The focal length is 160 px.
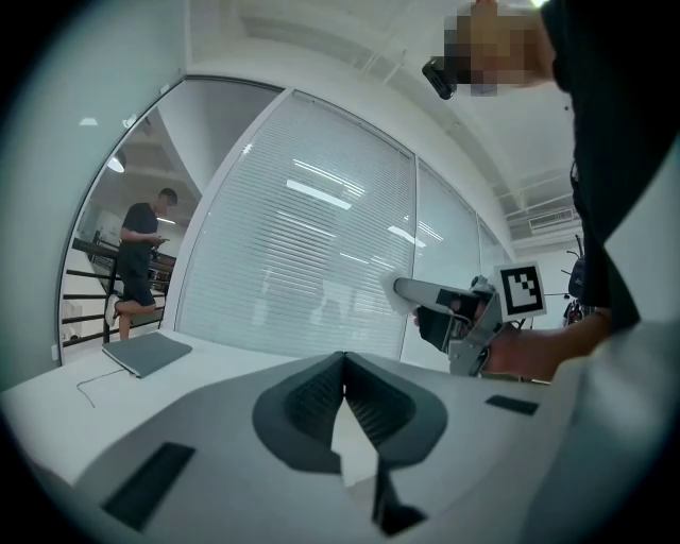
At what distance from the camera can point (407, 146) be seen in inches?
40.39

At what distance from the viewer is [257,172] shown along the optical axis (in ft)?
2.026

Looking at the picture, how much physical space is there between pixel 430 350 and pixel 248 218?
4.035 ft

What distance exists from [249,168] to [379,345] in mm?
1065

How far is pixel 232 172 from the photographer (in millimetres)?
571

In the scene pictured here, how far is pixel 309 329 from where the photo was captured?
0.643 meters

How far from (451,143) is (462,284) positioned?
183.1 centimetres

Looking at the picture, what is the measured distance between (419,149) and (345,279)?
135.7 cm

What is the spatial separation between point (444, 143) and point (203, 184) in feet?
10.411

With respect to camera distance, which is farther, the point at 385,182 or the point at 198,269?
the point at 385,182

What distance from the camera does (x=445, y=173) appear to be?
124.8 cm

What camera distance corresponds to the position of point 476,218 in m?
1.412

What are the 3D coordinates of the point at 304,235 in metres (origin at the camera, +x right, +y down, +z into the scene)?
(-0.155, -0.158, 0.677)

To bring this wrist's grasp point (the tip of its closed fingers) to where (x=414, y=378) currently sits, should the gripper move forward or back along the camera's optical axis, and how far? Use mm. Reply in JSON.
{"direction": "back", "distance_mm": 46}

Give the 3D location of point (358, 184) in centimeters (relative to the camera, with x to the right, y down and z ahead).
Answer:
(10.2, -48.3, 81.8)

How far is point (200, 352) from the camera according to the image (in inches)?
14.79

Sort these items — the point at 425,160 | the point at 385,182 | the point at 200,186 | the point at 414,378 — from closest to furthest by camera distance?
the point at 414,378
the point at 385,182
the point at 425,160
the point at 200,186

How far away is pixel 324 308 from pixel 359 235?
1.286ft

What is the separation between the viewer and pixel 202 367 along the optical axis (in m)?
0.307

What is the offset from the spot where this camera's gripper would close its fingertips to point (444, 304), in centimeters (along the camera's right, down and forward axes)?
(12.9, -1.0, 7.7)

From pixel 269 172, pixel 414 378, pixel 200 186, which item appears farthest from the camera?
pixel 200 186

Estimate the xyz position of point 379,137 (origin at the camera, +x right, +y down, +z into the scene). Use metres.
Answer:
(0.290, -0.983, 0.954)

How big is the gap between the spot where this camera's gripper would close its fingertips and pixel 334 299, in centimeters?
59.3

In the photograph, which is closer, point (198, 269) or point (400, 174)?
point (198, 269)

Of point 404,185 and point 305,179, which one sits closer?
point 305,179

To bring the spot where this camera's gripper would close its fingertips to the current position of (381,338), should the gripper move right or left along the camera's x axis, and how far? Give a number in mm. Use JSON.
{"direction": "right", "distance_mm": 205}

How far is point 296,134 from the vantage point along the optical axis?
708 millimetres
